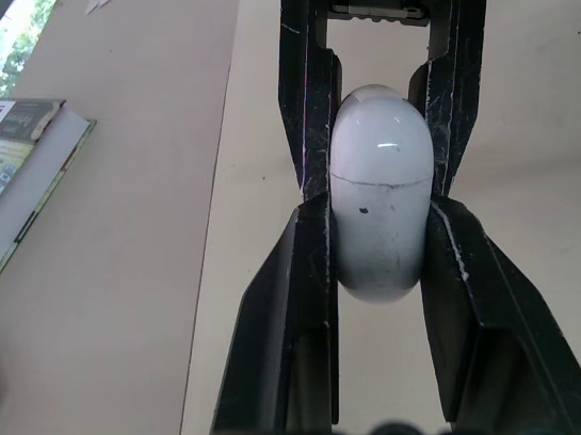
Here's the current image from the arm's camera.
The true width of the white earbud case is 1.9 cm.
From one end to the other, the white earbud case is roughly 4.4 cm.
